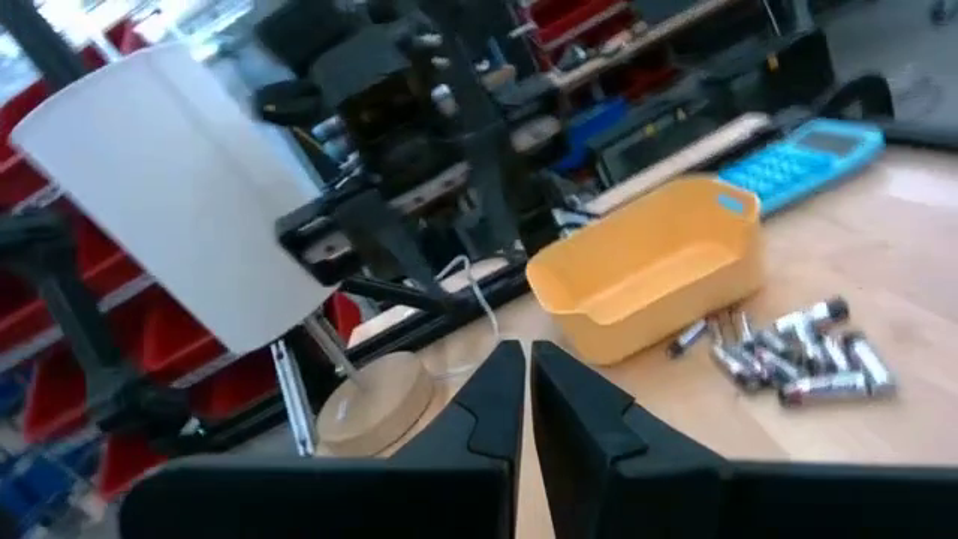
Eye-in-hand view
- Looking at the picture, what's the actual width of the yellow tray? Roughly is fine. Tell me briefly.
- 0.18 m
- Estimate the real-world distance between the yellow tray @ x=660, y=264 and the silver battery @ x=843, y=387. Roughly is fine. Tell me briefly.
- Close to 0.22 m.
- Is it the yellow tray or the silver battery @ x=843, y=387 that's closer to the camera? Answer in a sentence.
- The closer one is the silver battery.
